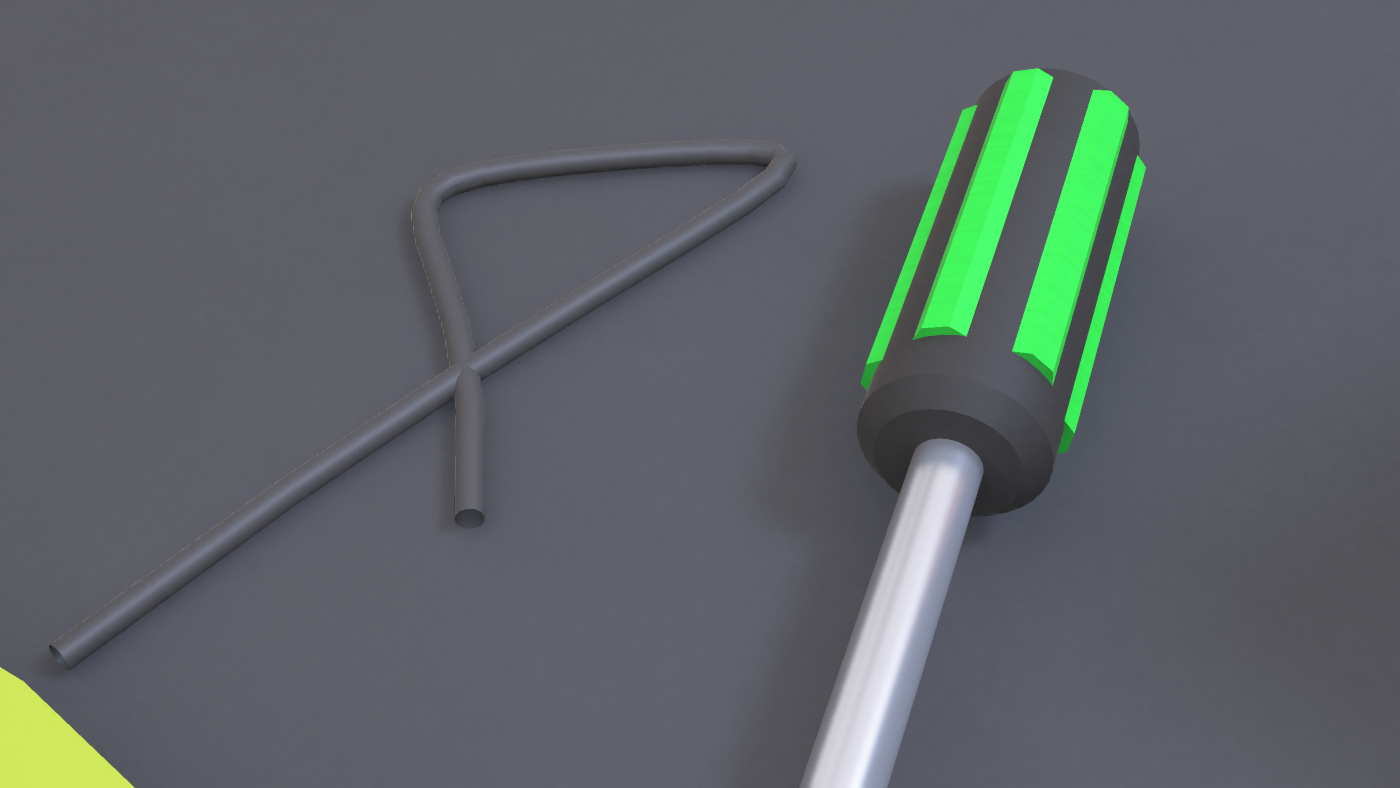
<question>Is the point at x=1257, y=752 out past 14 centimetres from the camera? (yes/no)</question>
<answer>Yes.</answer>
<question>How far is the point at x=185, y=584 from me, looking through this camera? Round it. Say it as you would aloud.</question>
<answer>Twenty-four centimetres.</answer>
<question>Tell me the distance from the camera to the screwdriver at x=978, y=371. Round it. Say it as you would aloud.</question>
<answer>Twenty-four centimetres.</answer>
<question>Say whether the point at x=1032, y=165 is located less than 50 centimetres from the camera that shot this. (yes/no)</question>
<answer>Yes.</answer>
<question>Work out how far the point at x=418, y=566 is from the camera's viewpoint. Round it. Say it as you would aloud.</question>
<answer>Twenty-five centimetres.</answer>
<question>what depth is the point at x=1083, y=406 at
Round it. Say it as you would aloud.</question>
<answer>Twenty-seven centimetres.</answer>
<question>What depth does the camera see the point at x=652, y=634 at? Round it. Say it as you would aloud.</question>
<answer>Twenty-four centimetres.</answer>
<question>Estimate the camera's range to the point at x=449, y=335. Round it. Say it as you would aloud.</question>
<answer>Twenty-seven centimetres.</answer>
